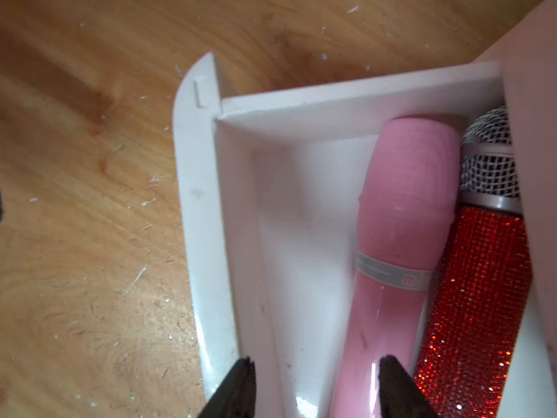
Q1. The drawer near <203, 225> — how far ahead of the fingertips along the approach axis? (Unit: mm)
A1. Approx. 24 millimetres.

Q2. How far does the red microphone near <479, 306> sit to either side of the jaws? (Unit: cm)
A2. 7.2 centimetres to the right to line up with the red microphone near <479, 306>.

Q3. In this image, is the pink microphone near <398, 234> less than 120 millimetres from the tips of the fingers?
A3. Yes

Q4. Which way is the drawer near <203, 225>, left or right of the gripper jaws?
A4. Should be left.

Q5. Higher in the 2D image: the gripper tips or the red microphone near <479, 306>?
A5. The red microphone near <479, 306> is higher in the 2D image.

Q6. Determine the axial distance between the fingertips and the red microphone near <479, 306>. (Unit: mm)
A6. 35 millimetres.

